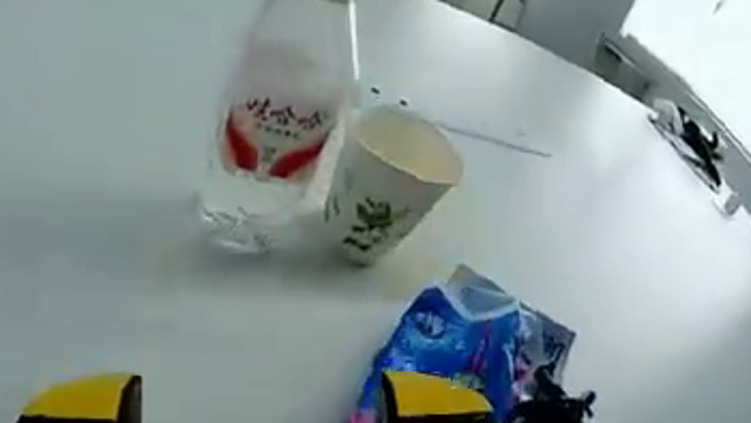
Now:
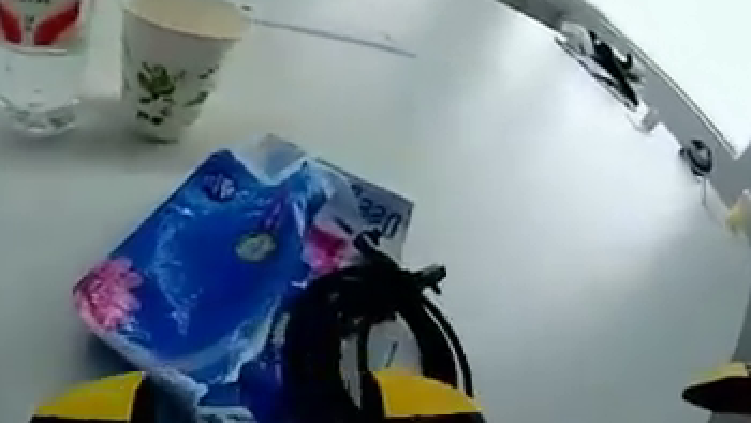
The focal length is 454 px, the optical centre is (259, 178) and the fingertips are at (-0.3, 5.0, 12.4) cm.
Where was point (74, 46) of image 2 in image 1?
[305, 177]
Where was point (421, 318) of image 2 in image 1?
out of view
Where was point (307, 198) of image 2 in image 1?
[515, 343]
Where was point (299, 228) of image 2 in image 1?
[509, 371]
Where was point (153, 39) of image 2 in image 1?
[385, 179]
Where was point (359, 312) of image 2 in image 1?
out of view
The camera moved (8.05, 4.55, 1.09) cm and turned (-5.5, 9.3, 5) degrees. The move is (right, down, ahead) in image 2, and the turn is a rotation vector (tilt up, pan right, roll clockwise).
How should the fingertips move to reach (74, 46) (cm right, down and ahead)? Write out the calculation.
Same point in image 1: (305, 177)
Lens distortion: too large to triangulate
Depth ≈ 21.0 cm
Right of the camera ≈ -9.4 cm
Down from the camera ≈ -6.7 cm
Offset = (right, down, depth) - fingertips = (-9.4, -6.7, 21.0) - (-0.3, 5.0, 12.4) = (-9.1, -11.7, 8.6) cm
Between the fingers? no
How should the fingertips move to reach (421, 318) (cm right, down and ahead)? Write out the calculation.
Same point in image 1: out of view, so can't triangulate
Depth ≈ 22.0 cm
Right of the camera ≈ 8.5 cm
Down from the camera ≈ 7.4 cm
Offset = (right, down, depth) - fingertips = (8.5, 7.4, 22.0) - (-0.3, 5.0, 12.4) = (8.8, 2.4, 9.6) cm
Between the fingers? no
